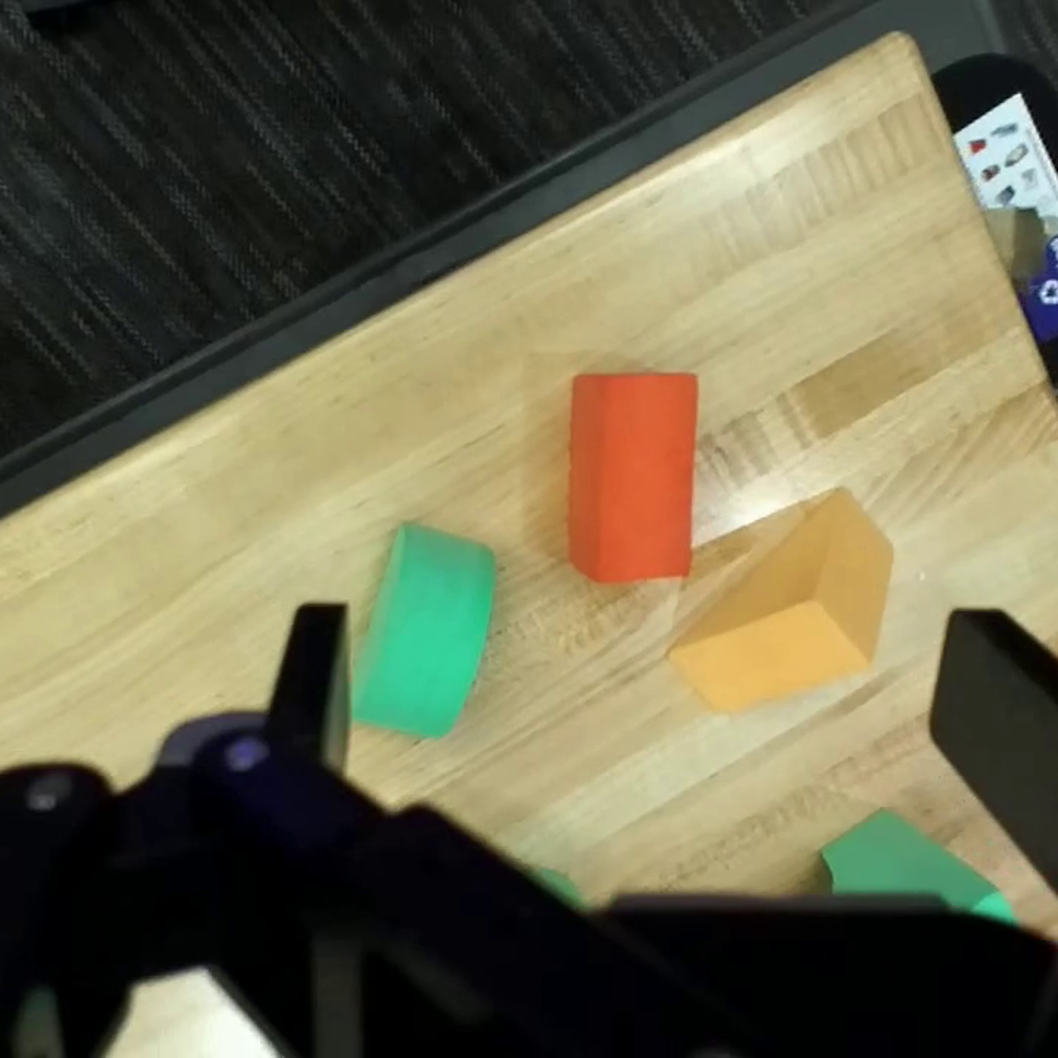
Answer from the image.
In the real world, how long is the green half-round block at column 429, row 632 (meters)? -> 0.076 m
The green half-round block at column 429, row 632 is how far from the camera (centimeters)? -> 38.1 cm
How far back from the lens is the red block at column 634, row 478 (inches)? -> 15.2 in
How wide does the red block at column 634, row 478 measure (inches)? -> 1.8 in
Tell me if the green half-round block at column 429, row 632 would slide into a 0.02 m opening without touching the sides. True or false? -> false
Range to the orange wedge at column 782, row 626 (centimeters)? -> 40.6 cm
